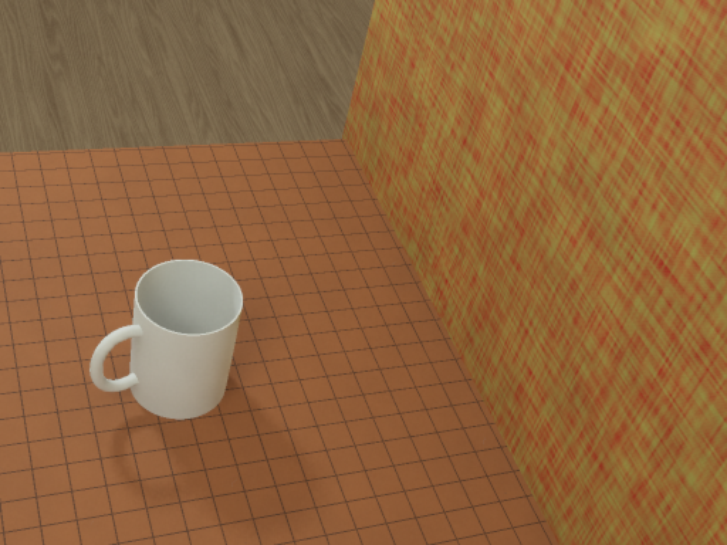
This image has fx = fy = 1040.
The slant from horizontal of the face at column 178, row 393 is 89°.
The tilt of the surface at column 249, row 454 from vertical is 90°.
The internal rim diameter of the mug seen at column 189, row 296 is 8.3 cm.
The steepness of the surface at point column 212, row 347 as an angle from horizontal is 89°.
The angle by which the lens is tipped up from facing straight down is 48°.
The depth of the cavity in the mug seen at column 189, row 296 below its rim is 10.3 cm.
